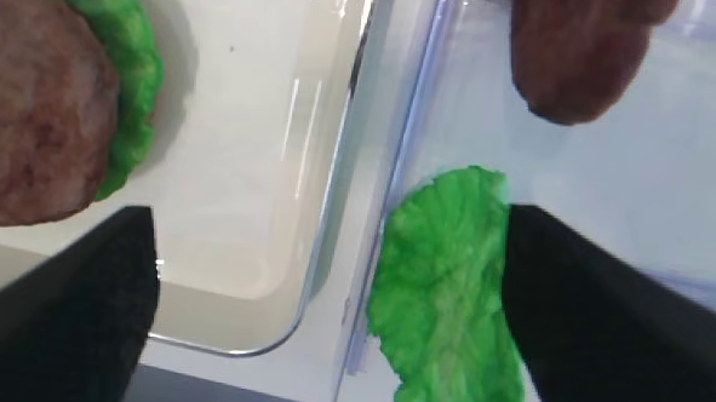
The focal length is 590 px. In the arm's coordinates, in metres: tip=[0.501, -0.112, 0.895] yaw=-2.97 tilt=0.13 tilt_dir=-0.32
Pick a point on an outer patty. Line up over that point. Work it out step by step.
Outer patty: pixel (28, 75)
Spot straight below the gripper: (363, 96)
Gap right in the image ≈ -0.105 m
Gap up in the image ≈ 0.016 m
Image right, in the arm's axes = (cos(yaw), sin(yaw)) = (cos(-2.97), sin(-2.97)) = (-0.985, -0.171)
Image up, in the arm's axes = (-sin(yaw), cos(yaw)) = (0.171, -0.985)
Move = gap right × image right + gap up × image up = -0.105 × (-0.985, -0.171) + 0.016 × (0.171, -0.985) = (0.106, 0.002) m
Goal = tip + move = (0.501, -0.112) + (0.106, 0.002) = (0.607, -0.110) m
Distance to move = √(0.106² + 0.002²) = 0.106 m
Lined up to begin with (within 0.02 m)? 0.106 ≥ 0.02, so no
